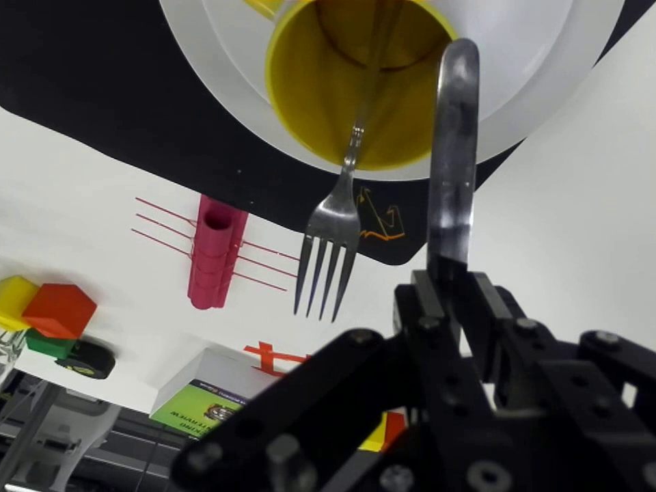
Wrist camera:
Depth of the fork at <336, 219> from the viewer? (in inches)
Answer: 8.6 inches
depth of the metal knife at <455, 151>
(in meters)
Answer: 0.156 meters
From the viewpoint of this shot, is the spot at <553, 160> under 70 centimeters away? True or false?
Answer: true
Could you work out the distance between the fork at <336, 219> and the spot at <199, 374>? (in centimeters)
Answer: 52.2 centimeters
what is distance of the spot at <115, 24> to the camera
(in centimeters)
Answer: 31.3 centimeters
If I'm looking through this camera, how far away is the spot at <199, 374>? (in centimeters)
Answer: 66.9 centimeters
